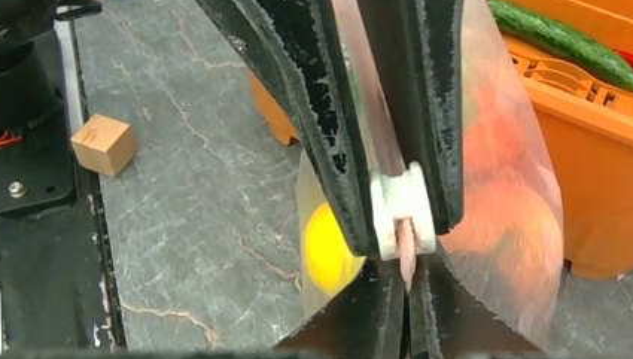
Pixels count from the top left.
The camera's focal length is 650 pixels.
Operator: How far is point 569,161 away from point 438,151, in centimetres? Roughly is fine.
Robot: About 27 centimetres.
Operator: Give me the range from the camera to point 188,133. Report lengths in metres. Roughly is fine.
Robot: Somewhere near 0.53 metres.
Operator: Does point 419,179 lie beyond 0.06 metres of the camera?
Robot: yep
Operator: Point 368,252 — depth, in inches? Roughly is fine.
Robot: Point 368,252 sits about 5 inches away.
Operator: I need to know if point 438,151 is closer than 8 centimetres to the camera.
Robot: nope
